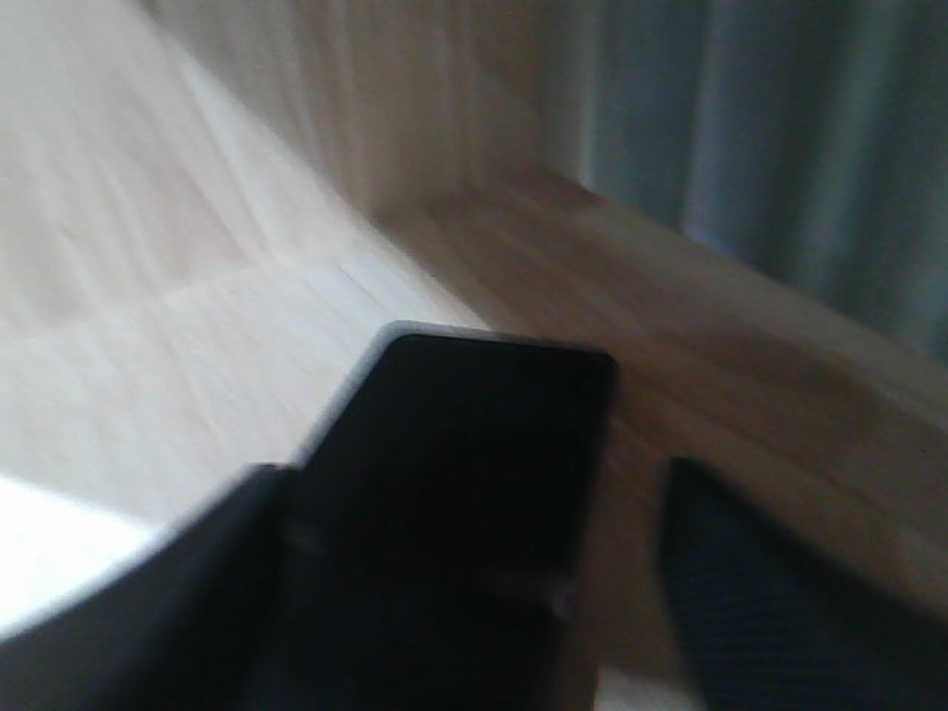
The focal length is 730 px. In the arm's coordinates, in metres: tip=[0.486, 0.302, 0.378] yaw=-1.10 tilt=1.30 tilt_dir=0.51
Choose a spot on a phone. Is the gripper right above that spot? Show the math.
Phone: pixel (439, 496)
Going straight down, the gripper lands at: (505, 669)
Gap right in the image ≈ -0.015 m
Gap up in the image ≈ 0.048 m
Image right, in the arm's axes = (cos(yaw), sin(yaw)) = (cos(-1.10), sin(-1.10)) = (0.454, -0.891)
Image up, in the arm's axes = (-sin(yaw), cos(yaw)) = (0.891, 0.454)
Move = gap right * image right + gap up * image up = -0.015 * (0.454, -0.891) + 0.048 * (0.891, 0.454) = (0.036, 0.035) m
Target = tip + move = (0.486, 0.302) + (0.036, 0.035) = (0.522, 0.337) m
Distance to move = sqrt(0.036^2 + 0.035^2) = 0.050 m
Lined up (within 0.02 m)? 0.050 >= 0.02, so no
